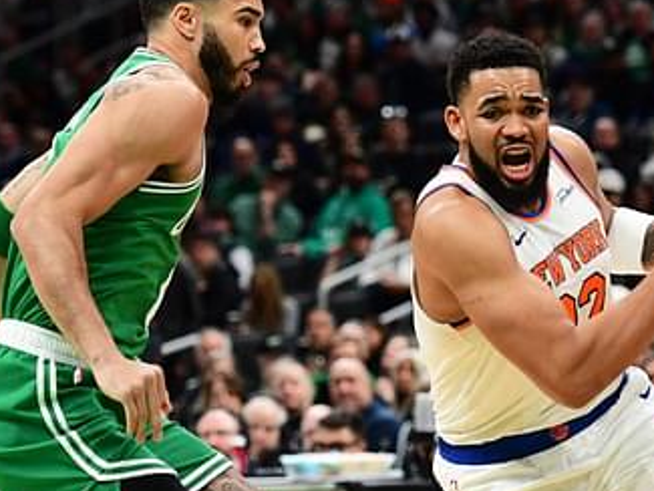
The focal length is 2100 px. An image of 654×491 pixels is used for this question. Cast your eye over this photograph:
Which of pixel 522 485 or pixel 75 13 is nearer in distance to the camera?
pixel 522 485

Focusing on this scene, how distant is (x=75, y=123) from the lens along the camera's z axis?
5312 mm

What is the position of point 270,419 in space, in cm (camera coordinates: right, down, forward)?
(-31, 96, 1168)

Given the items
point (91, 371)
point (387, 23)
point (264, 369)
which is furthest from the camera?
point (387, 23)

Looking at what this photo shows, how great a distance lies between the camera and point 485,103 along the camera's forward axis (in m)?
5.50

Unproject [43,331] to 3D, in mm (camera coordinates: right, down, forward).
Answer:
(-702, 212, 5251)

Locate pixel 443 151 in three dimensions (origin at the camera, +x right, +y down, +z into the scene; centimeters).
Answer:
(97, -78, 1747)

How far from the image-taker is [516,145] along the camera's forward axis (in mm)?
5470

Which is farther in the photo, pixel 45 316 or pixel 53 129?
pixel 53 129

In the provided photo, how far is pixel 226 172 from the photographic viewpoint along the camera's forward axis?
19.2 meters

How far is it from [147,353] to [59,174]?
4.66m

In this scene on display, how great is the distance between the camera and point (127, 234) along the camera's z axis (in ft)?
17.2

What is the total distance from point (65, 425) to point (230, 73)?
0.99 m

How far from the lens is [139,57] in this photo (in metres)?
5.38

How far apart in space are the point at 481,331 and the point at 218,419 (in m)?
5.75

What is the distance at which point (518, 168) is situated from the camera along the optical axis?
5.49 m

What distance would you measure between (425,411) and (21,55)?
1437 cm

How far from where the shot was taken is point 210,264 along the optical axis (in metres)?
15.5

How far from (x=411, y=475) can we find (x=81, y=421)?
16.8 feet

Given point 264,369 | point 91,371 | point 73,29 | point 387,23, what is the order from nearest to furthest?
1. point 91,371
2. point 264,369
3. point 387,23
4. point 73,29

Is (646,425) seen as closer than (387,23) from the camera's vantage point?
Yes

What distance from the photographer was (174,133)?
516cm

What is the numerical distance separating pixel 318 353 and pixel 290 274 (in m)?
2.75
